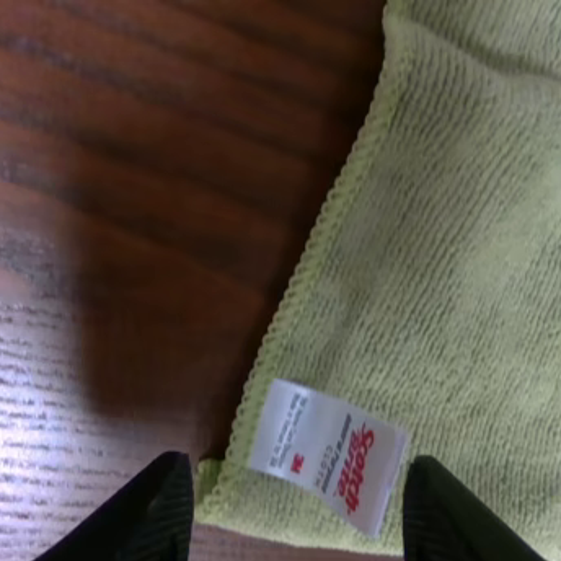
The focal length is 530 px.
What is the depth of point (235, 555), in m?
0.137
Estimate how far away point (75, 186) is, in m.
0.108
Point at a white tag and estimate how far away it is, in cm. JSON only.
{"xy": [328, 449], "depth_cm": 11.4}
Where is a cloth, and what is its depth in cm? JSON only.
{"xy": [548, 295], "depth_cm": 14.4}
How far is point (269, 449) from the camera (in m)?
0.120
